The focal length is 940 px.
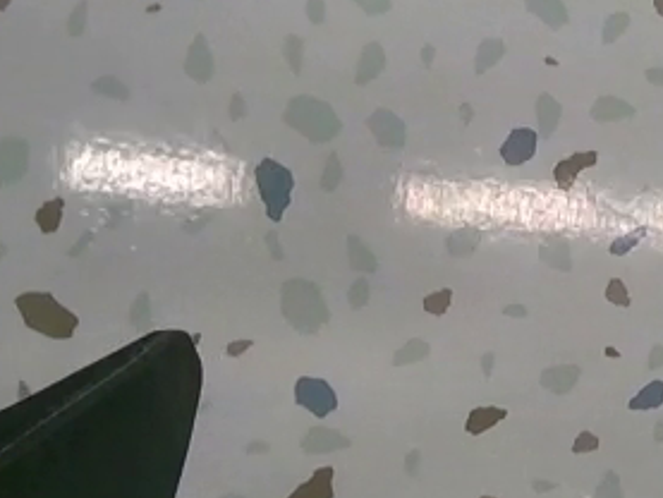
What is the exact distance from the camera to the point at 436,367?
0.332 metres

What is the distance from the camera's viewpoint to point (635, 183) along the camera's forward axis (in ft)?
1.103

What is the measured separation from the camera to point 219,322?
0.333 metres

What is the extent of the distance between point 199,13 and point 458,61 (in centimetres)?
9.3

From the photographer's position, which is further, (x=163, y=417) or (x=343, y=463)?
(x=343, y=463)

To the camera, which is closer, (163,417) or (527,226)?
(163,417)

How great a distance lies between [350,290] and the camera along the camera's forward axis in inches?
13.13

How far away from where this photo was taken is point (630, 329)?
0.333 m

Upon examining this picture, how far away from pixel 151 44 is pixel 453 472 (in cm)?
18.3

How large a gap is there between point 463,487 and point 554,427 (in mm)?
38

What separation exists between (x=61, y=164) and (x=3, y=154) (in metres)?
0.019

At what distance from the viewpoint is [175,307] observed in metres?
0.333

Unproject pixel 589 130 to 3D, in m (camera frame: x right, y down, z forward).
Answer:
(0.096, -0.044, 0.337)

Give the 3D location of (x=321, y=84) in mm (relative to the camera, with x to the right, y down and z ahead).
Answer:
(-3, -59, 338)

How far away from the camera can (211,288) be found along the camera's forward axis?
0.333m

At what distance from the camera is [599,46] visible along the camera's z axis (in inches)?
13.35

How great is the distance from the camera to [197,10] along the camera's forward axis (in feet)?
1.112

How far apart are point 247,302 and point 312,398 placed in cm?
4.0

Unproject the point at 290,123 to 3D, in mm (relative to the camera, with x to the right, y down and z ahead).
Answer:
(-14, -45, 337)

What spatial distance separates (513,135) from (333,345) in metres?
0.099

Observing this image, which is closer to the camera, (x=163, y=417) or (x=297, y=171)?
(x=163, y=417)
